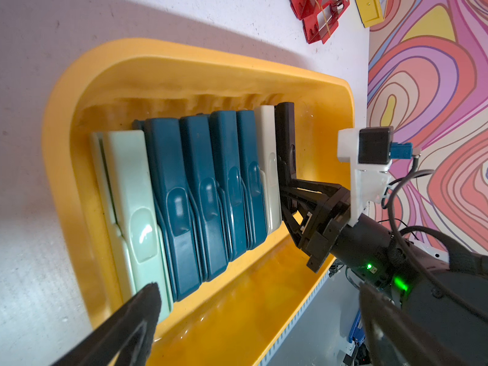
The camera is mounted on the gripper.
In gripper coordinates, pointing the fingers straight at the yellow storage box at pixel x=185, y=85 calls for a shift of 2.1 inches left and 3.1 inches up.
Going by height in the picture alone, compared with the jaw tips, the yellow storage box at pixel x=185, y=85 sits higher.
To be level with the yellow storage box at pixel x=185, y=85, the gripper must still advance 4.1 inches.
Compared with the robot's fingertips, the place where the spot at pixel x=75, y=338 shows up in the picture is lower.
